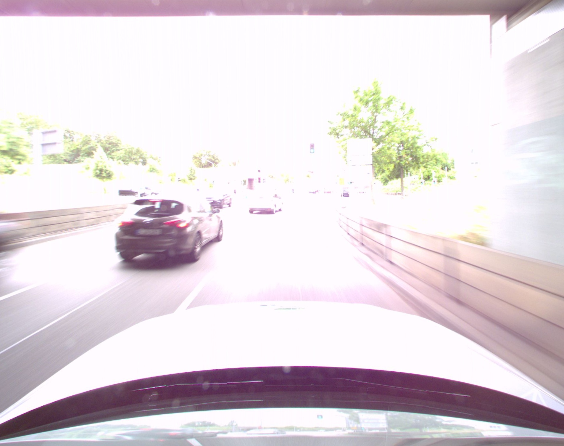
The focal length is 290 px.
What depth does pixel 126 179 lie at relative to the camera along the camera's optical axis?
192 feet

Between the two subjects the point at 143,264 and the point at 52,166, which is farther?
the point at 52,166

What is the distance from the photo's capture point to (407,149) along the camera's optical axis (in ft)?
105

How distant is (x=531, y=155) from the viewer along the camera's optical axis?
16.9 ft

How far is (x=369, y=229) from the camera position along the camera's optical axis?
7.23 meters

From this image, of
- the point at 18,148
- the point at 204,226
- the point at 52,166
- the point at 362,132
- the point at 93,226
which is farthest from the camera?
the point at 52,166

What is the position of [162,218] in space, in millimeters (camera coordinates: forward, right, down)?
(5857, -2456, -110)

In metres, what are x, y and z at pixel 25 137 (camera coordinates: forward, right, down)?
(17.28, -16.09, -5.29)

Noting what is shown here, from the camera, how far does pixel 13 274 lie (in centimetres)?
513

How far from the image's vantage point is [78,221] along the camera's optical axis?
10.9 metres

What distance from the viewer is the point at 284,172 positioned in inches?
3041

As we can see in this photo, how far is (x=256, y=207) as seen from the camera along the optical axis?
63.2 ft

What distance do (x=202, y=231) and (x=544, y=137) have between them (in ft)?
23.0

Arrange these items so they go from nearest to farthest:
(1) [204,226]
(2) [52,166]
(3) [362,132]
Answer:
(1) [204,226] < (3) [362,132] < (2) [52,166]

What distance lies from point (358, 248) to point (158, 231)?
481cm

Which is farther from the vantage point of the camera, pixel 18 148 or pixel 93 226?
pixel 18 148

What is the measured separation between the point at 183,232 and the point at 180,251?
37cm

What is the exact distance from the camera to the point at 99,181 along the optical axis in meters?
56.6

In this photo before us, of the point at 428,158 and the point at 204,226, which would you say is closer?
the point at 204,226

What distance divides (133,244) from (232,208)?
1882cm

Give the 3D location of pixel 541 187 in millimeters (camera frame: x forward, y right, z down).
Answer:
(5052, 4538, -617)

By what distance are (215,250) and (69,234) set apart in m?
5.67

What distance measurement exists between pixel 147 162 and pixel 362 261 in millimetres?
82365
